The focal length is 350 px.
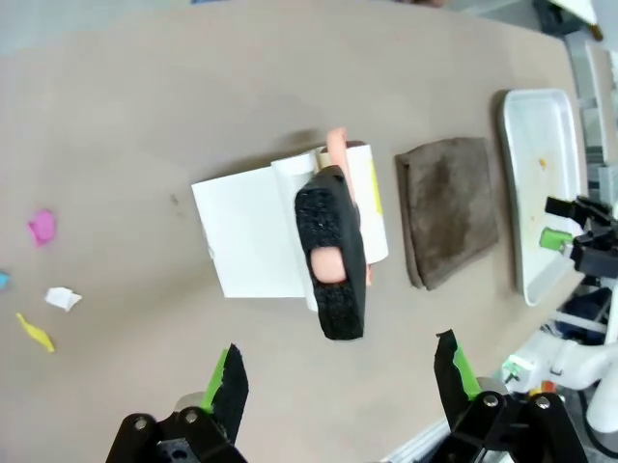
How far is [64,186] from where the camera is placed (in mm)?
219

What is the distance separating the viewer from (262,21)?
27.1cm

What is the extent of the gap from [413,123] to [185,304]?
308 millimetres

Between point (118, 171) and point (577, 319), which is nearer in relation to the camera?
point (118, 171)

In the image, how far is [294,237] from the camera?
23.0 cm

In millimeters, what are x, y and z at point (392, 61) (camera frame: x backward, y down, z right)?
(-346, -213, 86)

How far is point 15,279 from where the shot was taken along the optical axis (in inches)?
8.13

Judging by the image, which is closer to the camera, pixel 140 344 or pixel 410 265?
pixel 140 344

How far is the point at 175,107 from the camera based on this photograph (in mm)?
252

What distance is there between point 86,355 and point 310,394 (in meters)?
0.234

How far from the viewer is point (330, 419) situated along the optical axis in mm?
382

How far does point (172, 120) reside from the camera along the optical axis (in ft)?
0.830

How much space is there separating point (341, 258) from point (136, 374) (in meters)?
0.226

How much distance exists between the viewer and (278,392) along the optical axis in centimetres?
34.2

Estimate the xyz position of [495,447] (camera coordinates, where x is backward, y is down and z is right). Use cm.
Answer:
(-8.1, 5.7, 5.2)

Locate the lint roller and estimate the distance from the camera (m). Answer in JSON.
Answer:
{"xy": [330, 251], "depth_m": 0.165}

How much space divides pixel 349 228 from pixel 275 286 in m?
0.115

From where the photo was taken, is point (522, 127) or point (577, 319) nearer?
point (522, 127)
